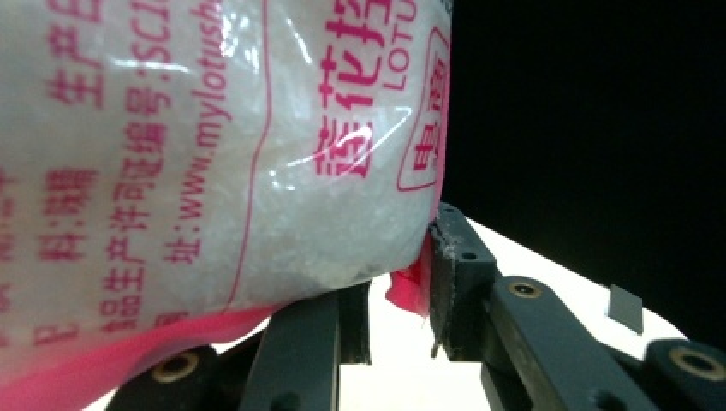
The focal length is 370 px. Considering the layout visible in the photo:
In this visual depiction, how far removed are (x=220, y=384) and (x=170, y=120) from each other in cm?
4.1

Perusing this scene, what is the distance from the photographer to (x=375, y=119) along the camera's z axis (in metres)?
0.063

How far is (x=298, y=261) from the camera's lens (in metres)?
0.063

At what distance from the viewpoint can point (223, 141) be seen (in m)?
0.050

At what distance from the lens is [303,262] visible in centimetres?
6.3

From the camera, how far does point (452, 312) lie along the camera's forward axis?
0.253 feet

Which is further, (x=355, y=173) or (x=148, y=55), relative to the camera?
(x=355, y=173)

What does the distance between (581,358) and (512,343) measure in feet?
0.035

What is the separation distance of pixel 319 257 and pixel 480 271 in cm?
3.3

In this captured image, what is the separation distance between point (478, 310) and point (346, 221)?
35mm

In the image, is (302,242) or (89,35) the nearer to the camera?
(89,35)

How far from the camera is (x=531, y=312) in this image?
64 millimetres

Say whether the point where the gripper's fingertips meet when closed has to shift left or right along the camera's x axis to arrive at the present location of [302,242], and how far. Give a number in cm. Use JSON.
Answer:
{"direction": "left", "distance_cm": 2.0}

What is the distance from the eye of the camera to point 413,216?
0.076 meters

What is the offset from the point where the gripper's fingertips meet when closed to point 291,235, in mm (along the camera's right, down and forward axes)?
(-21, -3, -54)

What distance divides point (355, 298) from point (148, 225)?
0.043m

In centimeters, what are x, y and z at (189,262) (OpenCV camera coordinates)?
(-2.5, 0.8, 5.3)

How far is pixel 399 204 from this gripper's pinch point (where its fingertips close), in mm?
42

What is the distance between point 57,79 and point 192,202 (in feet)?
0.064

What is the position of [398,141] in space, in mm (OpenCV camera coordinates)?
(6, -12, 67)

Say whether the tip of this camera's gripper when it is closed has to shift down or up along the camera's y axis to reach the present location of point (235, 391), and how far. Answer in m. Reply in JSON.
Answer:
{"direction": "down", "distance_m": 0.023}

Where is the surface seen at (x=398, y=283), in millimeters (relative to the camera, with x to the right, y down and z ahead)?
(9, 20, 95)

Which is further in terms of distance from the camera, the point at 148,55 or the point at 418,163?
the point at 418,163

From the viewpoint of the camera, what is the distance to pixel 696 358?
57mm

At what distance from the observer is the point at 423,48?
0.211 ft
